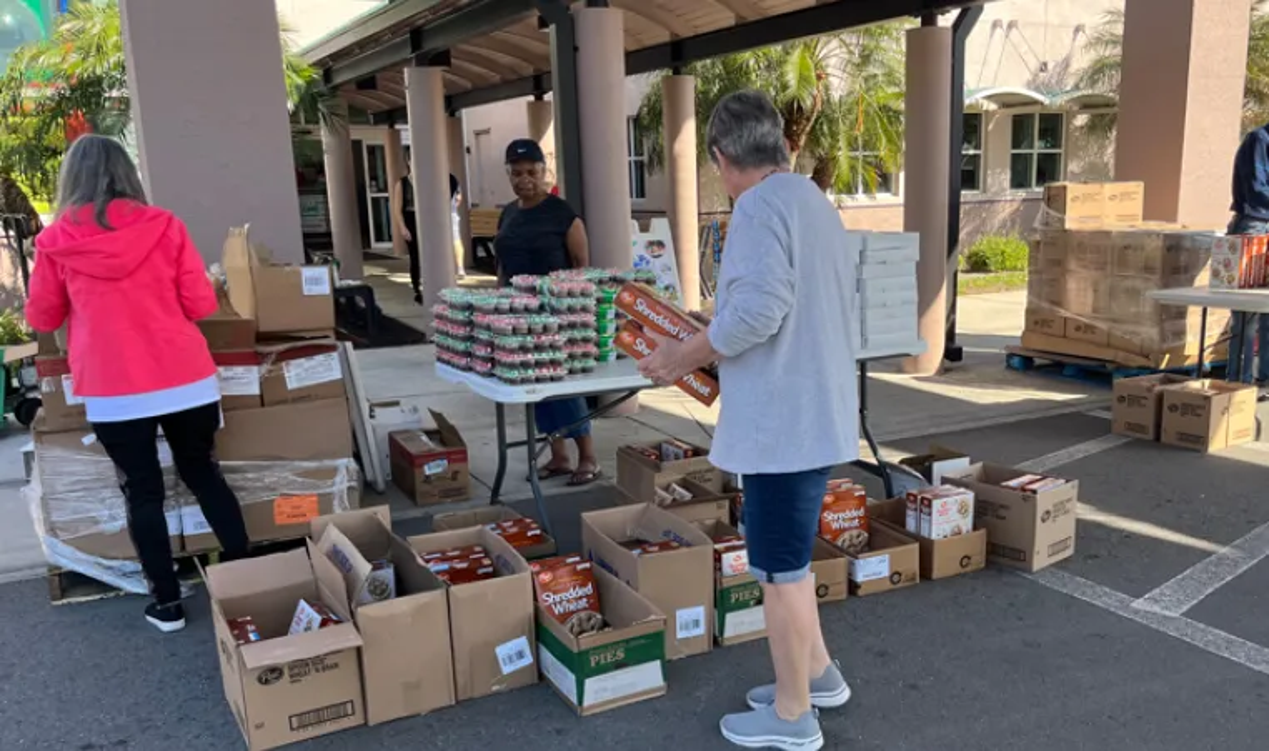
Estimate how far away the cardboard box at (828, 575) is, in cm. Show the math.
Endpoints: (820, 538), (831, 601)
Physical span ~ 26.2 cm
Apparent span = sqrt((831 - 820)**2 + (601 - 538)**2) = 64 px
Focal length ~ 960 px
Depth = focal length * physical span / apparent span = 960 * 26.2 / 64 = 393.0 cm
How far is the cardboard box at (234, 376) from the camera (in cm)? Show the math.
Endpoints: (237, 350), (237, 409)
Physical span ~ 26.8 cm
Apparent span = 409 - 350 = 59 px
Depth = focal length * physical span / apparent span = 960 * 26.8 / 59 = 436.1 cm
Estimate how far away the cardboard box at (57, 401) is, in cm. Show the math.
Endpoints: (59, 354), (59, 432)
Physical span ~ 33.1 cm
Apparent span = 432 - 354 = 78 px
Depth = focal length * physical span / apparent span = 960 * 33.1 / 78 = 407.4 cm
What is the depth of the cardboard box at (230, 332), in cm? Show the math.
Endpoints: (199, 328), (256, 325)
Physical span ~ 26.0 cm
Apparent span = sqrt((256 - 199)**2 + (328 - 325)**2) = 57 px
Depth = focal length * physical span / apparent span = 960 * 26.0 / 57 = 437.9 cm
